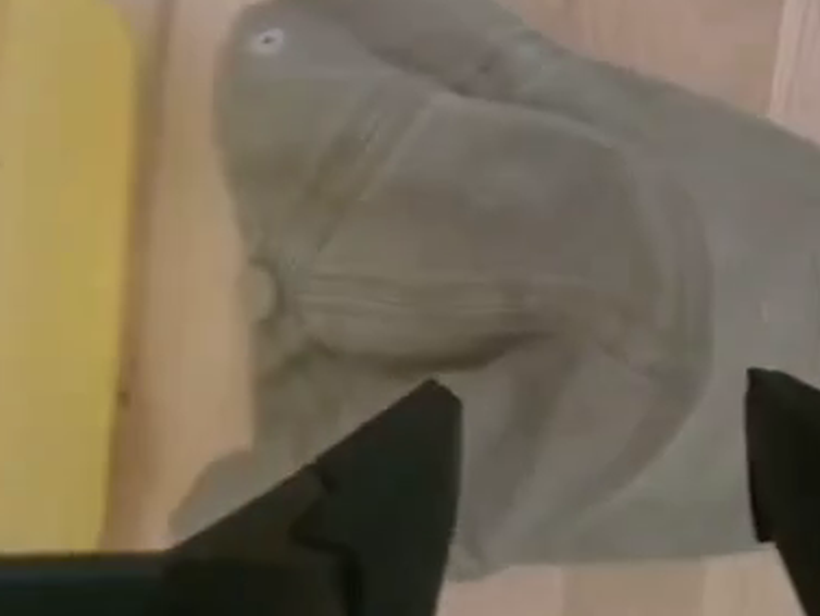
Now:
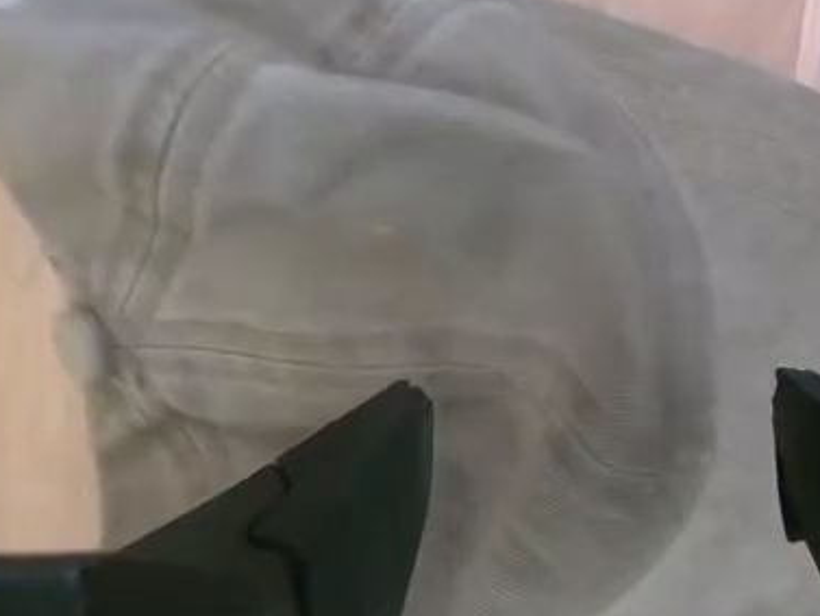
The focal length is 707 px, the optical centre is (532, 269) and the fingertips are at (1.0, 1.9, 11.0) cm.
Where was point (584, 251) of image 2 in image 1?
[617, 229]
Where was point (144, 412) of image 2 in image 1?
[295, 343]
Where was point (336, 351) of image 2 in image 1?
[444, 296]
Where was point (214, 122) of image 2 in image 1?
[400, 130]
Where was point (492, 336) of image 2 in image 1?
[551, 290]
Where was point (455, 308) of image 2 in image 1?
[531, 266]
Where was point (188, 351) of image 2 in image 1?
[335, 297]
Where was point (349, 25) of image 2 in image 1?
[478, 70]
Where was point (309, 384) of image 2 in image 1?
[423, 321]
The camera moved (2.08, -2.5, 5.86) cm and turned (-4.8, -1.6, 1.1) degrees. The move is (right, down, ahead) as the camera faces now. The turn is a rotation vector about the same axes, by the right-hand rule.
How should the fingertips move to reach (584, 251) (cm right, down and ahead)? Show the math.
In image 1: (617, 229)
Lens distortion: small
Corrected for the turn = (617, 229) rotated by (4.8, 1.6, -1.1) degrees = (637, 167)
Shift in y = 167 - 251 = -84 px
Pixels from centre = 167 - 269 = -102 px
Depth = (focal length * move down - pixels from centre * move ahead) / shift = (707 * (-2.5) - (-102) * 5.86) / (-84) = (-1767.5 - (-597.72)) / (-84) = -1169.78 / (-84) = 13.9 cm
Right of the camera = (x - centre x) * depth / focal length = (584 - 532) * 13.9 / 707 = 1.0 cm
Down from the camera = (y - centre y) * depth / focal length = (251 - 269) * 13.9 / 707 = -0.4 cm
From the fingertips = (right, down, depth) - fingertips = (1.0, -0.4, 13.9) - (1.0, 1.9, 11.0) = (0.0, -2.3, 2.9) cm
Is that point where the fingertips would close? no
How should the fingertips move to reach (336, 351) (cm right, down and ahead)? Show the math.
In image 1: (444, 296)
Lens distortion: small
Corrected for the turn = (444, 296) rotated by (4.8, 1.6, -1.1) degrees = (464, 238)
Shift in x = 464 - 336 = 128 px
Pixels from centre = 464 - 532 = -68 px
Depth = (focal length * move right - pixels from centre * move ahead) / shift = (707 * 2.08 - (-68) * 5.86) / 128 = (1470.56 - (-398.48)) / 128 = 1869.04 / 128 = 14.6 cm
Right of the camera = (x - centre x) * depth / focal length = (336 - 532) * 14.6 / 707 = -4.0 cm
Down from the camera = (y - centre y) * depth / focal length = (351 - 269) * 14.6 / 707 = 1.7 cm
From the fingertips = (right, down, depth) - fingertips = (-4.0, 1.7, 14.6) - (1.0, 1.9, 11.0) = (-5.0, -0.2, 3.6) cm
Is that point where the fingertips would close? no
